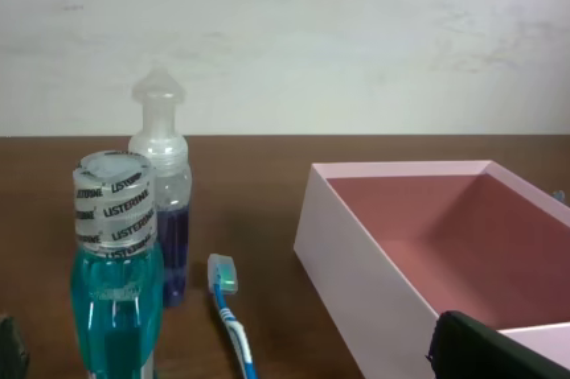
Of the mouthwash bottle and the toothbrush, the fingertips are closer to the mouthwash bottle.
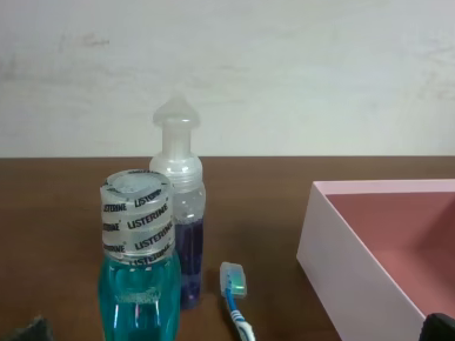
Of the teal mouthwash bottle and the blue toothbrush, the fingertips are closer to the teal mouthwash bottle.
